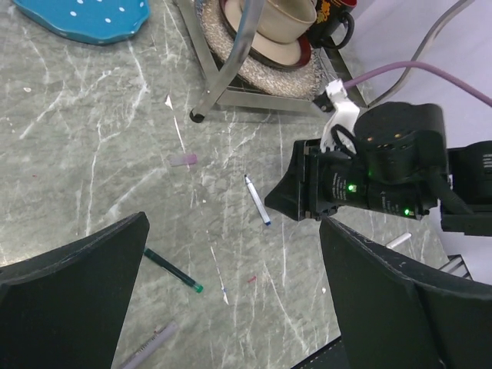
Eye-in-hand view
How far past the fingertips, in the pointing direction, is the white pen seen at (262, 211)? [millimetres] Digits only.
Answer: 192
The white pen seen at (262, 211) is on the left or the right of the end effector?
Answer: right
